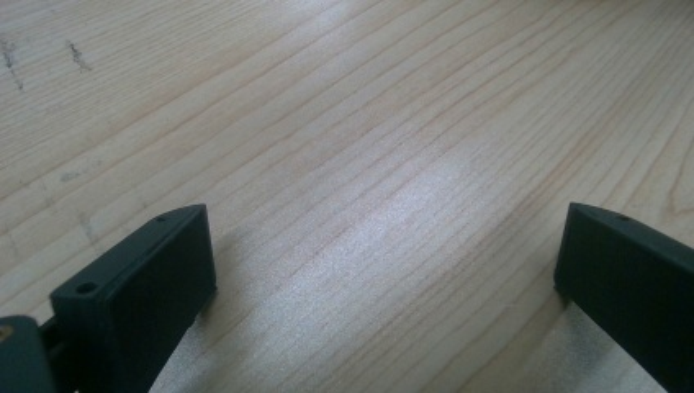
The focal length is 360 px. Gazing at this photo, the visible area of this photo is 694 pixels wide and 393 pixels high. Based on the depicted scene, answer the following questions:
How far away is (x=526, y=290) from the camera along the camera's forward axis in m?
0.101

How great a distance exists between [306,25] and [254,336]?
115 mm

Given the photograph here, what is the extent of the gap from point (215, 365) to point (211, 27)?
12.3cm

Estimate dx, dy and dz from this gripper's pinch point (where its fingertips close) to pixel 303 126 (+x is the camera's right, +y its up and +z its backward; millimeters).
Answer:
(-25, 31, -8)

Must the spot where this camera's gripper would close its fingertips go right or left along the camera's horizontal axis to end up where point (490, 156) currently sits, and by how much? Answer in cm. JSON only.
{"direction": "right", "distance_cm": 3.8}

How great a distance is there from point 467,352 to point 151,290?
78mm

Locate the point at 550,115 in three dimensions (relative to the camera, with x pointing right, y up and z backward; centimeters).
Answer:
(7.2, 2.9, -12.5)

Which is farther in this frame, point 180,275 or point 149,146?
point 149,146

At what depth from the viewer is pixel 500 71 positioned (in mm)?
132

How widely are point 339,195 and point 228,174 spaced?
37 mm

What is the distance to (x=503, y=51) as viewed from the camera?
0.136m

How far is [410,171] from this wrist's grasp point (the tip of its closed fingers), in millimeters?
19

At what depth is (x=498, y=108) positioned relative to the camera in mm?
125

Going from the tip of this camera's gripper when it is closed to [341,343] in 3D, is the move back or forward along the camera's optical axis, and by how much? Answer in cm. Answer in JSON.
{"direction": "back", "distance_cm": 1.9}

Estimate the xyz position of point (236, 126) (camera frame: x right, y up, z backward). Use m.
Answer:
(-0.038, 0.024, -0.122)

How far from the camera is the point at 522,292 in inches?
3.96

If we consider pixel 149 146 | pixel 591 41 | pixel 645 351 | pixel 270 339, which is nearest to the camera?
pixel 645 351

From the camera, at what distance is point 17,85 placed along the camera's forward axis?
12.8 cm

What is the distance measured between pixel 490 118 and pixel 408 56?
0.039 m

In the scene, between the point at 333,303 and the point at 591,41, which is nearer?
the point at 333,303

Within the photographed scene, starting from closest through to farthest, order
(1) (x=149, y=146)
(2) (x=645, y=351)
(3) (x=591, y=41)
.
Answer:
1. (2) (x=645, y=351)
2. (1) (x=149, y=146)
3. (3) (x=591, y=41)

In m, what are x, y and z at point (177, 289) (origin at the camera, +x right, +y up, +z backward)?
(-0.035, -0.019, -0.073)

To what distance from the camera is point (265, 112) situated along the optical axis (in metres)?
0.124

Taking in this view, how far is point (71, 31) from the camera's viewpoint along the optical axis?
13.8cm

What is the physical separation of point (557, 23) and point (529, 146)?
0.203 ft

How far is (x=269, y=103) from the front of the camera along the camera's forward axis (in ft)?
0.412

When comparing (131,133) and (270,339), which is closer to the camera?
(270,339)
